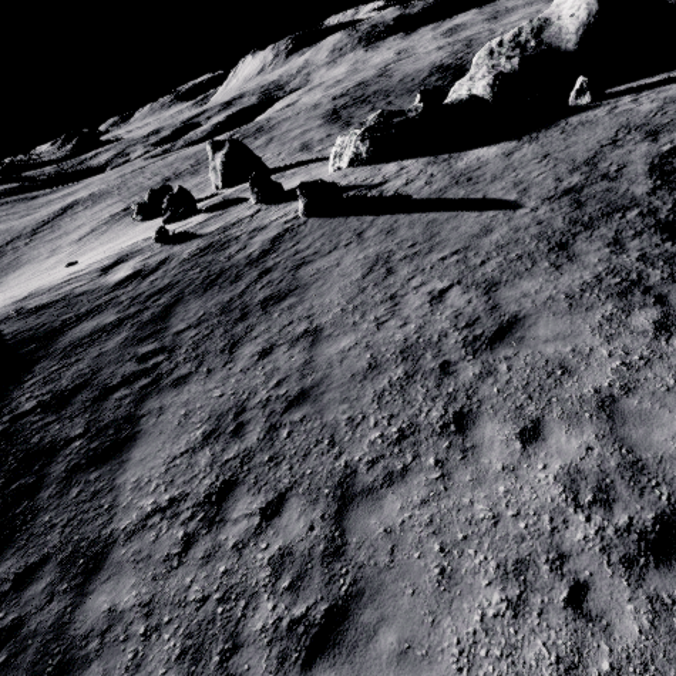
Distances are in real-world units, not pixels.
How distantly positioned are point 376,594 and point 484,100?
26849mm

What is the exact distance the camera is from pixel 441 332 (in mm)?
9600

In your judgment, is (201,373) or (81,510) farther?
(201,373)

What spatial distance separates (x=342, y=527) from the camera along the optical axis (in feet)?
22.4

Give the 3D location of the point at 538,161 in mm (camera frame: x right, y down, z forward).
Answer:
(6807, -6073, 15452)

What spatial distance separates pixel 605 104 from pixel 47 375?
2374cm

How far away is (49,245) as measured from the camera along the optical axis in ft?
171

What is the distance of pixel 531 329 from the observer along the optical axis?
8.99m

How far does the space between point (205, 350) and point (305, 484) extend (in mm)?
5161

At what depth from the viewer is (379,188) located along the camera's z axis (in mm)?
17497

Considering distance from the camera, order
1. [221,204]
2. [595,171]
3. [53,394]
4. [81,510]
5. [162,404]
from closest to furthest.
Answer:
[81,510] → [162,404] → [53,394] → [595,171] → [221,204]

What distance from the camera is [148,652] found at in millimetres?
6160

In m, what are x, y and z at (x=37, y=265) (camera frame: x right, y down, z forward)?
(-32.17, -7.86, 46.39)

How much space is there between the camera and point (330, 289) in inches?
478

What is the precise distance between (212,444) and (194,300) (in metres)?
6.25

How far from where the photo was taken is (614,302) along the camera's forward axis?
29.5 ft

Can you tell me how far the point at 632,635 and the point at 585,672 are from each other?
0.63 metres

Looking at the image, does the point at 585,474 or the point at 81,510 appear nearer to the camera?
the point at 585,474

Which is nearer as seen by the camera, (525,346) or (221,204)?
(525,346)

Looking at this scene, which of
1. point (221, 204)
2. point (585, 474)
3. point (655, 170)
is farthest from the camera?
point (221, 204)

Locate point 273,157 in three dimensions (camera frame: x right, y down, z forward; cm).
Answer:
(-754, -2128, 5120)

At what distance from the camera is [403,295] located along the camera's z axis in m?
11.0

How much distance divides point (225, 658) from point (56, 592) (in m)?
3.17
